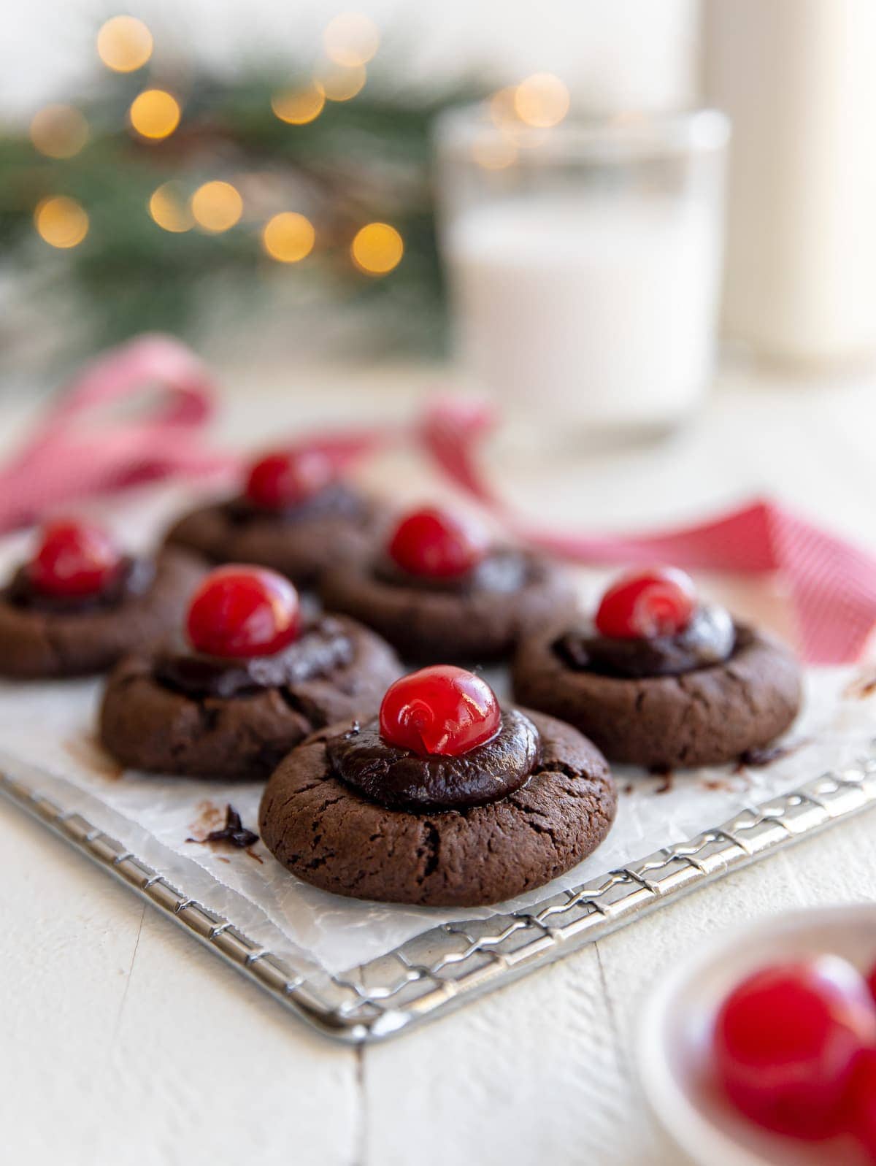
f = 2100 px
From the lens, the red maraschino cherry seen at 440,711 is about 13.6 in away.
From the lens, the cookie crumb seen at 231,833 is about 14.4 in away.
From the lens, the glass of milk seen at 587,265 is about 22.0 in away.
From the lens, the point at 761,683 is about 15.3 in away.
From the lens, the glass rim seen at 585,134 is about 21.7 in away.
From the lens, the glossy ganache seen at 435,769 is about 13.6 in away.
